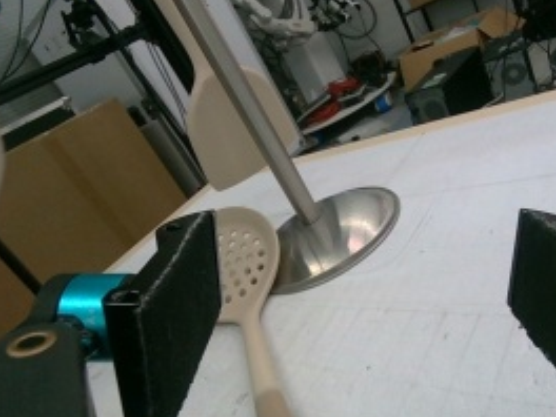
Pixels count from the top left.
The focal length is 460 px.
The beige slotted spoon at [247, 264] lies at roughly 38 cm from the camera.
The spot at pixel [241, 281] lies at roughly 38 cm from the camera.
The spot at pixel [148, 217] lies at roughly 225 cm from the camera.
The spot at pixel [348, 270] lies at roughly 33 cm from the camera.
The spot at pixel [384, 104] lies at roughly 309 cm from the camera.
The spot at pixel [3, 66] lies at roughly 277 cm from the camera.
